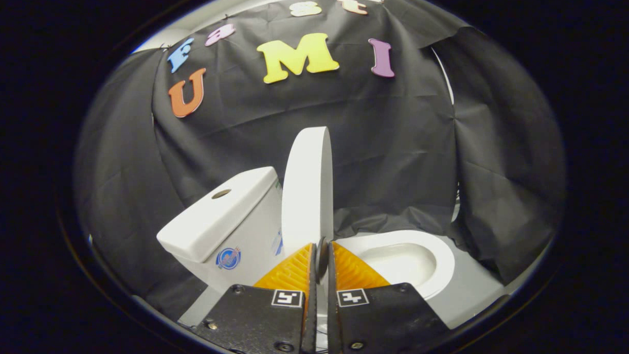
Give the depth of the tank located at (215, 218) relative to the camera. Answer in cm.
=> 20.8
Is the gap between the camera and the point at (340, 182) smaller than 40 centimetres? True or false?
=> false
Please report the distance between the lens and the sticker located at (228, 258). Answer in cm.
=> 20.0
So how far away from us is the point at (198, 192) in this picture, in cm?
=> 90.6
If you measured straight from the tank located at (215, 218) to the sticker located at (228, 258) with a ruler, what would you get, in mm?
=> 74
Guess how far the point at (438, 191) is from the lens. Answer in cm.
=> 89.1
